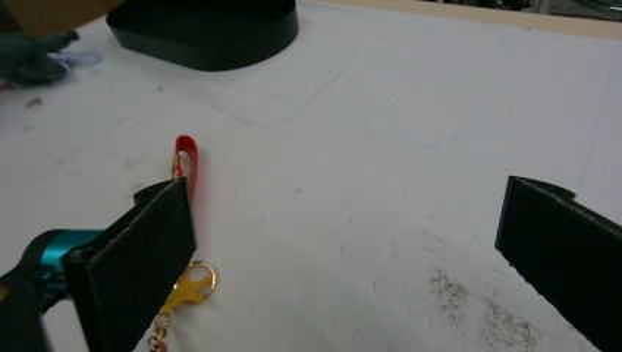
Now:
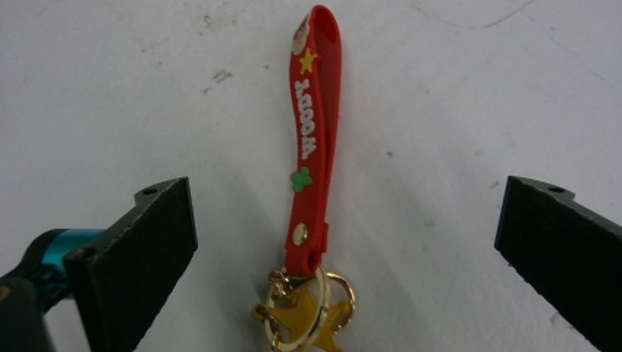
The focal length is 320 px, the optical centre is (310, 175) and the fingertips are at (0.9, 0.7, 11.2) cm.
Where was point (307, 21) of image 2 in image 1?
[175, 143]
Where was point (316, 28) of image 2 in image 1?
[185, 147]
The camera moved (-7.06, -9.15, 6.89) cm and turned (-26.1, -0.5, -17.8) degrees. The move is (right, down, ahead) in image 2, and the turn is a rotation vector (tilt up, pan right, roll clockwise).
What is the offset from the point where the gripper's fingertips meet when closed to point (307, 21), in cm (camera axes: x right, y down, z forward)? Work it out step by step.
Same point in image 1: (175, 143)
Lens distortion: small
With the camera's turn undone = (175, 143) rotated by (26.1, 0.5, 17.8) degrees = (196, -73)
Parallax in x = 196 − 307 = -111 px
Pixels from centre = 196 − 310 = -114 px
Depth = (focal length × move right − pixels from centre × move ahead) / parallax = (320 × (-7.06) − (-114) × 6.89) / (-111) = (-2259.2 − (-785.46)) / (-111) = -1473.74 / (-111) = 13.3 cm
Right of the camera = (x − centre x) × depth / focal length = (307 − 310) × 13.3 / 320 = -0.1 cm
Down from the camera = (y − centre y) × depth / focal length = (21 − 175) × 13.3 / 320 = -6.4 cm
Offset = (right, down, depth) − fingertips = (-0.1, -6.4, 13.3) − (0.9, 0.7, 11.2) = (-1.0, -7.1, 2.1) cm
Would closing now pinch that exact spot? no
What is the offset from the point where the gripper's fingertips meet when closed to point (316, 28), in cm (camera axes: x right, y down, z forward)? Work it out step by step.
Same point in image 1: (185, 147)
Lens distortion: small
With the camera's turn undone = (185, 147) rotated by (26.1, 0.5, 17.8) degrees = (207, -63)
Parallax in x = 207 − 316 = -109 px
Pixels from centre = 207 − 310 = -103 px
Depth = (focal length × move right − pixels from centre × move ahead) / parallax = (320 × (-7.06) − (-103) × 6.89) / (-109) = (-2259.2 − (-709.67)) / (-109) = -1549.53 / (-109) = 14.2 cm
Right of the camera = (x − centre x) × depth / focal length = (316 − 310) × 14.2 / 320 = 0.3 cm
Down from the camera = (y − centre y) × depth / focal length = (28 − 175) × 14.2 / 320 = -6.5 cm
Offset = (right, down, depth) − fingertips = (0.3, -6.5, 14.2) − (0.9, 0.7, 11.2) = (-0.6, -7.2, 3.0) cm
Would closing now pinch that exact spot? no
